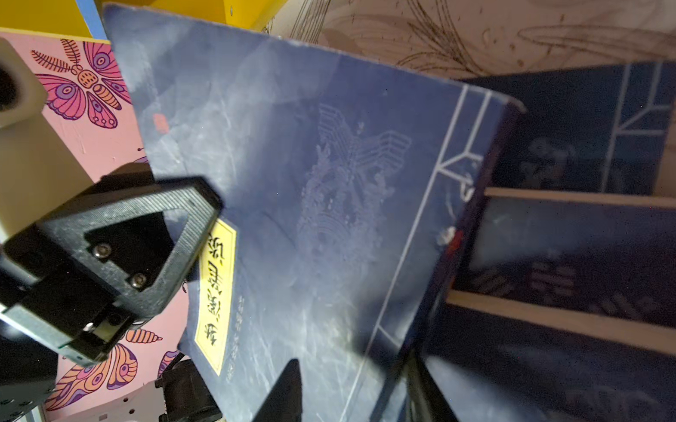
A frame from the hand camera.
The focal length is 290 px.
How far does the spot at (458,108) sit from the yellow label near (216,298)? No need to be exact. Tell me briefly. Answer: approx 15 cm
How far back from the lens is the yellow label near (216,298)? No need to be exact. Tell me briefly. Answer: 16 cm or so.
How far off is the spot at (112,391) from whoever took this picture? No need to be exact. Tell me briefly. Answer: It's about 70 cm away.
For this image, determine the depth of the spot at (628,161). No need to be exact. Tell me briefly. Answer: Roughly 7 cm.
Kindly provide the distance between the spot at (19,65) and the spot at (628,161). No need to be exact. Tell me briefly. Answer: Estimated: 24 cm.
How far into the scene is the spot at (662,65), counting from the camera? No need to be exact. Tell me briefly. Answer: 7 cm, roughly.
Which is farther from the spot the photo was taken from, the spot at (458,108) or the spot at (19,65)? Tell me briefly. Answer: The spot at (19,65) is farther.
